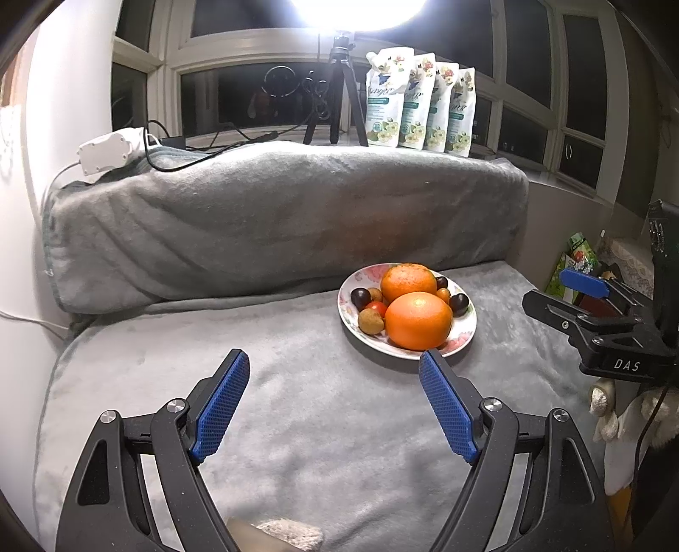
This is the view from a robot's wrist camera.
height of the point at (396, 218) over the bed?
It's 10.1 centimeters up.

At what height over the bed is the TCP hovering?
The tips are 12.5 centimeters up.

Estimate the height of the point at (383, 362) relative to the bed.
Its height is 0.0 centimeters.

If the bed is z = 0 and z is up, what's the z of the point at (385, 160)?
Its height is 17.9 centimeters.

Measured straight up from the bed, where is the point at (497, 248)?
It's 3.4 centimeters up.

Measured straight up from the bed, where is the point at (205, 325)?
Its height is 0.0 centimeters.

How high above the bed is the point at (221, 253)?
Its height is 8.1 centimeters.

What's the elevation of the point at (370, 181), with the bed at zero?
It's 15.3 centimeters up.

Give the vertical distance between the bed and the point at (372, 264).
Its height is 3.1 centimeters.

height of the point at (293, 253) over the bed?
Its height is 6.9 centimeters.

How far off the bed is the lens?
It's 23.0 centimeters up.

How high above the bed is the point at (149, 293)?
It's 3.3 centimeters up.

